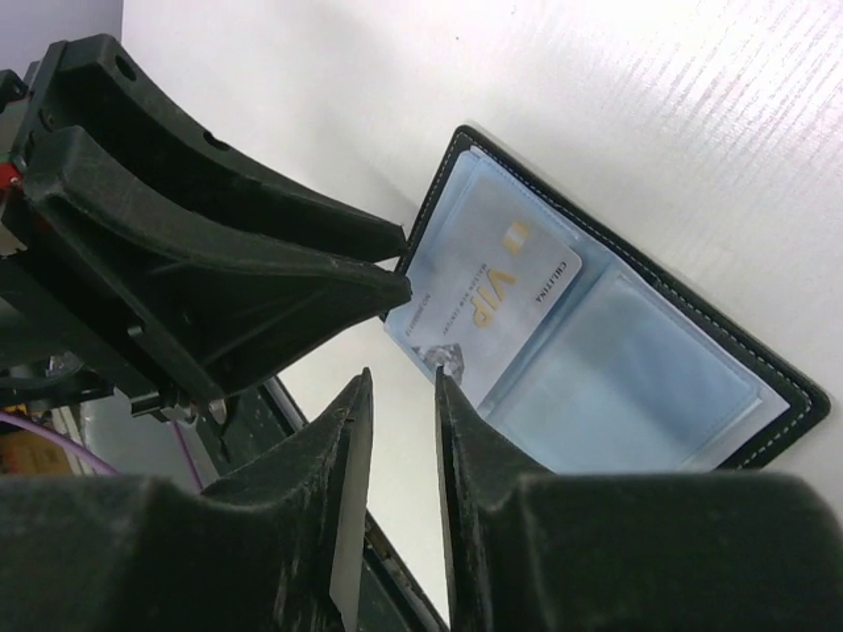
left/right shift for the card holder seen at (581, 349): 6 cm to the right
